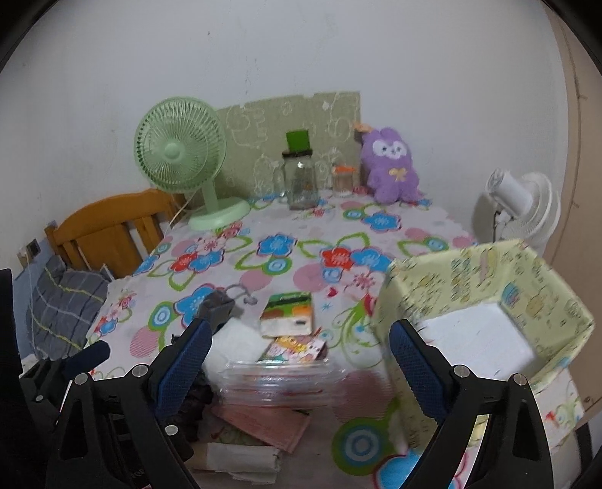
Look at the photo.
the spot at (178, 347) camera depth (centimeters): 7.9
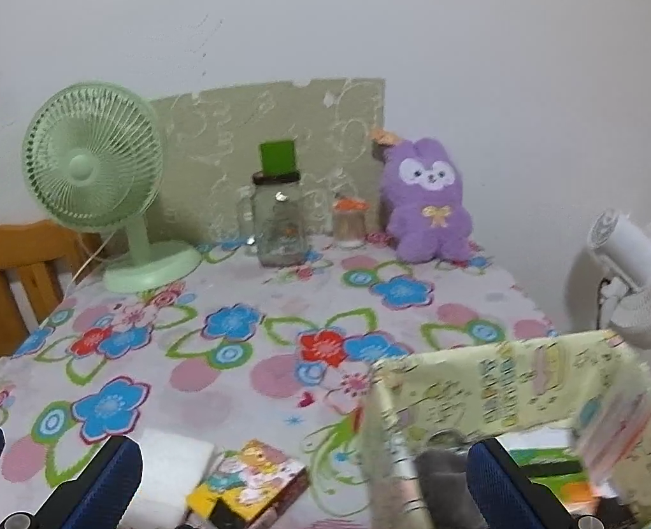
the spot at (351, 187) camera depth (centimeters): 69.3
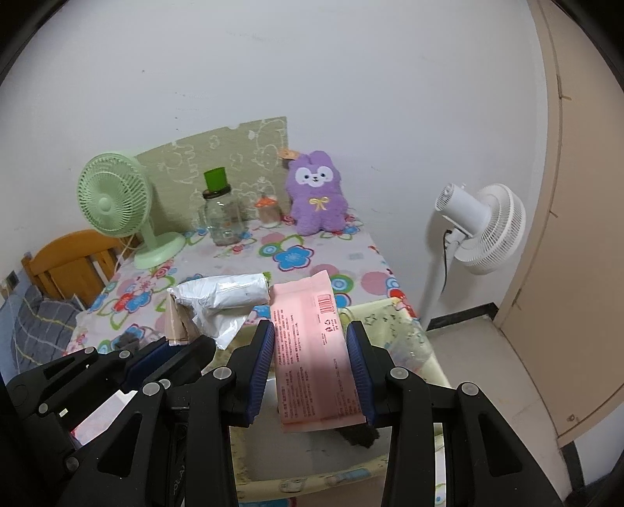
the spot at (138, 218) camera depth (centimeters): 44.2
